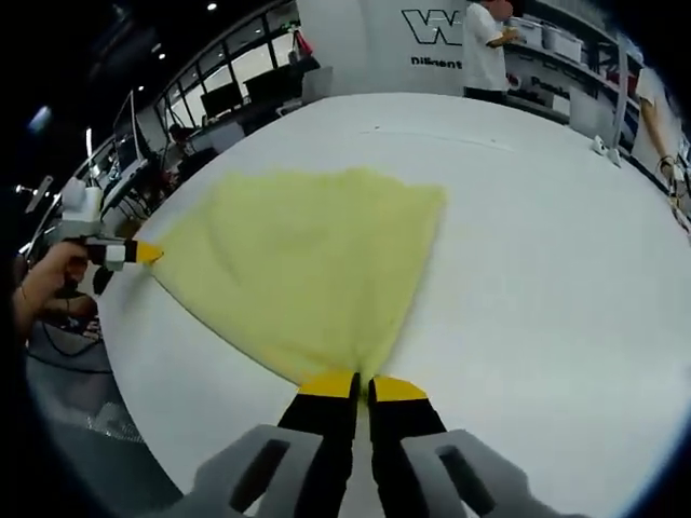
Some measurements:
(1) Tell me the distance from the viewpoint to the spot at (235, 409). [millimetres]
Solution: Its depth is about 115 millimetres.
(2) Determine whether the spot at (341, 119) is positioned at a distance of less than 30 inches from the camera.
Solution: yes
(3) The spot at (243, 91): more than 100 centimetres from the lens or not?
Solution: yes
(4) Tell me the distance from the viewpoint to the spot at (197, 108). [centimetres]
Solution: It's 293.0 centimetres away.
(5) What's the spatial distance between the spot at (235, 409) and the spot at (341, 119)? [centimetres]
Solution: ~61.0 centimetres
